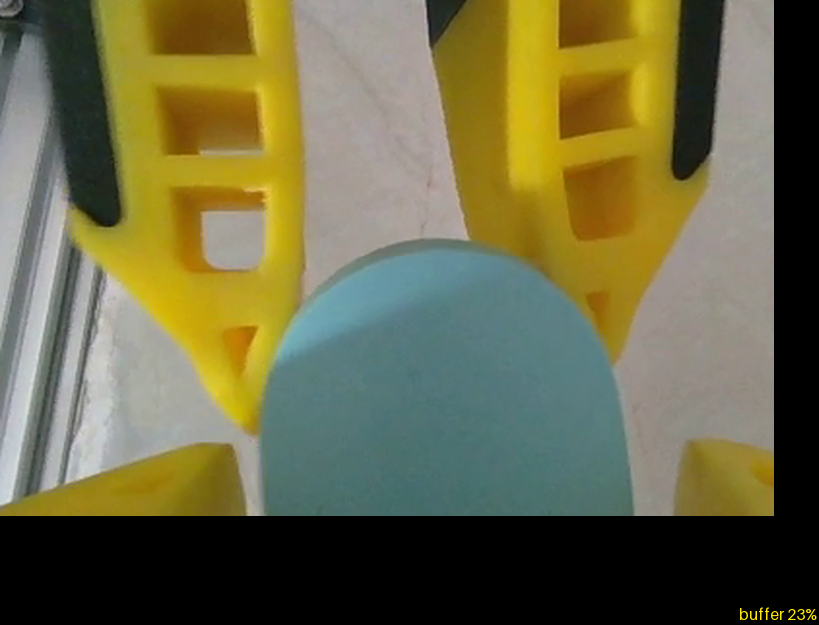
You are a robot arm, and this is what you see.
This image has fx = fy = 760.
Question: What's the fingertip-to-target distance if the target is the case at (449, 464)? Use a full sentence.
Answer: The distance separating the case at (449, 464) from the fingertips is 0.016 m.

